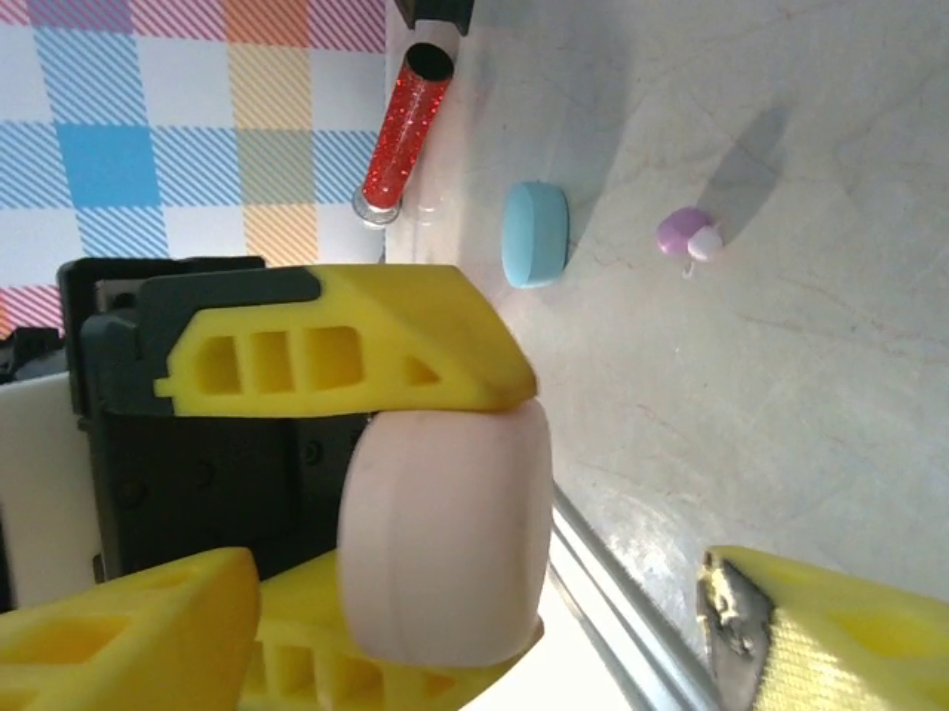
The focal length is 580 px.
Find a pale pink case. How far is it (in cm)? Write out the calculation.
Pixel: (445, 548)
Edges: (445, 412), (445, 665)
Span in pixels = 665 − 412 = 253 px
Physical span ≈ 3.7 cm
Depth = focal length × physical span ÷ span in pixels = 580 × 3.7 ÷ 253 = 8.5 cm
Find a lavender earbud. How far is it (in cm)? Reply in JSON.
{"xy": [684, 233], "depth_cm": 22.4}
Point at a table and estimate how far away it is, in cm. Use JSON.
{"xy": [771, 385], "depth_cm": 20.7}
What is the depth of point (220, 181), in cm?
67.5
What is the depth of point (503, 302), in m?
0.41
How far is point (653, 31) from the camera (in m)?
0.24
